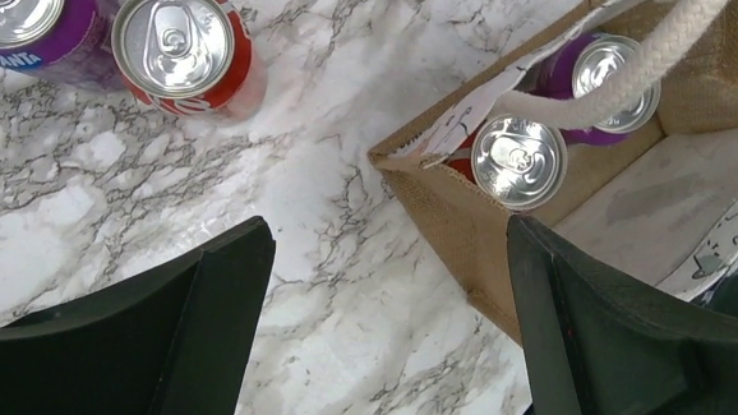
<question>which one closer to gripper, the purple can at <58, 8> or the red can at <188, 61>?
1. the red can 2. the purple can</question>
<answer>1. the red can</answer>
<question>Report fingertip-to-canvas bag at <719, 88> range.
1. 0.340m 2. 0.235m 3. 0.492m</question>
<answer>2. 0.235m</answer>
